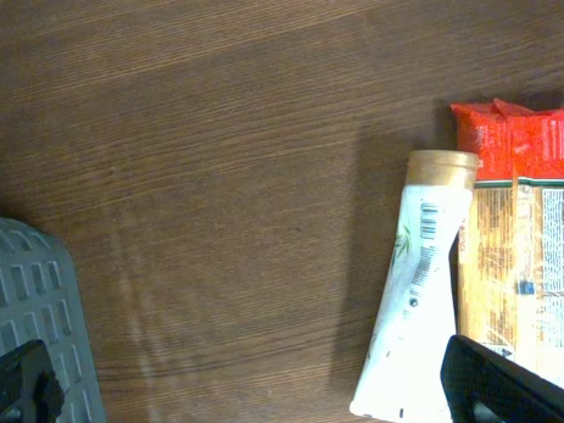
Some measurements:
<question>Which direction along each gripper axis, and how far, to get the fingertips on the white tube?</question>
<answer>Right 4.6 inches; down 7.4 inches; forward 5.8 inches</answer>
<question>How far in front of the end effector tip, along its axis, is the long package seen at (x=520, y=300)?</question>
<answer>6.3 inches</answer>
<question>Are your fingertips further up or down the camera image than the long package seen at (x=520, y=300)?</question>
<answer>Down</answer>
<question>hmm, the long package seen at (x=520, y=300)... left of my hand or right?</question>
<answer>Right</answer>
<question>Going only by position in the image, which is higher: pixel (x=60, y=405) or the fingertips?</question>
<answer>The fingertips</answer>
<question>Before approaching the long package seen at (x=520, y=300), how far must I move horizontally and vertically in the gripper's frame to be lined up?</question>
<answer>Right 7.8 inches; down 4.2 inches</answer>
